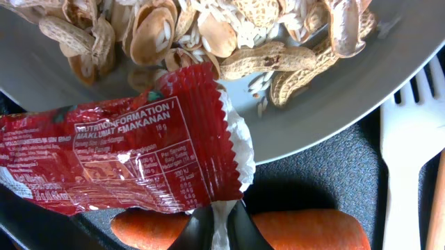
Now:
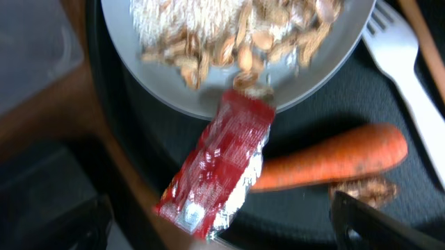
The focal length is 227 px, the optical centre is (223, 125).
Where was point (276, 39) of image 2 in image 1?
[243, 44]
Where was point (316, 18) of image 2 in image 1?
[323, 33]
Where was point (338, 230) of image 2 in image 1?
on the gripper
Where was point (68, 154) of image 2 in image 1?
out of view
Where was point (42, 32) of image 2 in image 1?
out of view
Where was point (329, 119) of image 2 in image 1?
[285, 187]
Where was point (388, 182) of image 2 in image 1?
out of view
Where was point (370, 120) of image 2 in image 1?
[337, 203]
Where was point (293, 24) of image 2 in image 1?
[282, 30]
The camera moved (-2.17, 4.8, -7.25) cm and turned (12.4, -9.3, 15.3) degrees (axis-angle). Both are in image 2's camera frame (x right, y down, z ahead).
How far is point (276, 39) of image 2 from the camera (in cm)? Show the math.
In image 1: (243, 44)
Lens distortion: small
Corrected for the turn = (243, 44) rotated by (-12.4, 9.3, -15.3) degrees = (263, 88)
Shift in y = 88 − 39 = 49 px
Pixels from centre = 88 − 125 = -37 px
Depth = (focal length × move down − pixels from centre × move ahead) ÷ shift = (227 × 4.8 − (-37) × (-7.25)) ÷ 49 = (1089.6 − 268.25) ÷ 49 = 821.35 ÷ 49 = 16.8 cm
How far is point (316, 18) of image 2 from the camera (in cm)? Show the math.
In image 1: (323, 33)
Lens distortion: small
Corrected for the turn = (323, 33) rotated by (-12.4, 9.3, -15.3) degrees = (338, 54)
Shift in y = 54 − 18 = 36 px
Pixels from centre = 54 − 125 = -71 px
Depth = (focal length × move down − pixels from centre × move ahead) ÷ shift = (227 × 4.8 − (-71) × (-7.25)) ÷ 36 = (1089.6 − 514.75) ÷ 36 = 574.85 ÷ 36 = 16.0 cm
